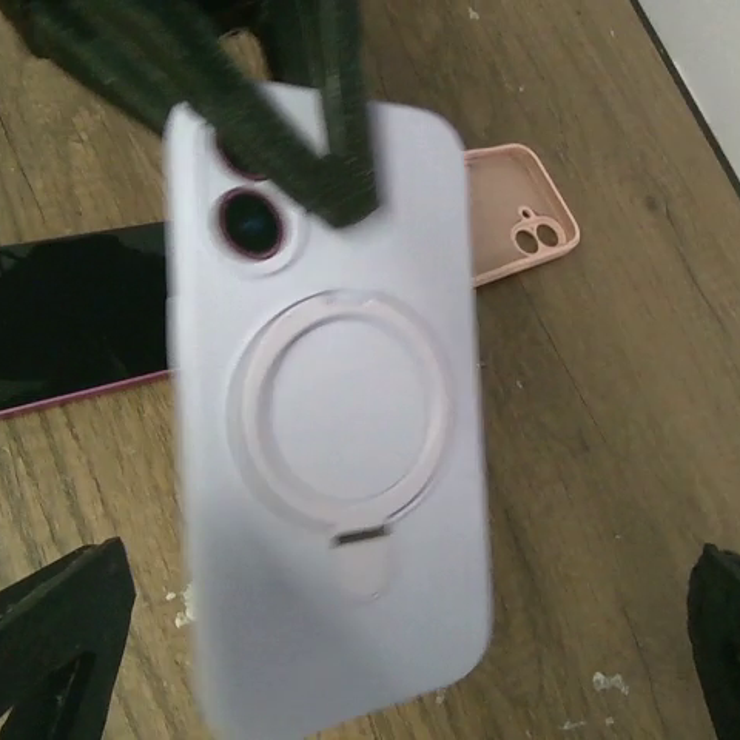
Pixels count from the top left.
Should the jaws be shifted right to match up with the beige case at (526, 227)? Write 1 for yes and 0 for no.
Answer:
1
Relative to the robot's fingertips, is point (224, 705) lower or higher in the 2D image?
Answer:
Lower.
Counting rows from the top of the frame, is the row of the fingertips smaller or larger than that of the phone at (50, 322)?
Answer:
Larger.
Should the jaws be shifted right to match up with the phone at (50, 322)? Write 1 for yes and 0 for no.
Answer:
0
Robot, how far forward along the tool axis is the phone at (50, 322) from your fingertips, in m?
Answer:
Roughly 0.157 meters.
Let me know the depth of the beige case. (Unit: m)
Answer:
Roughly 0.361 meters.
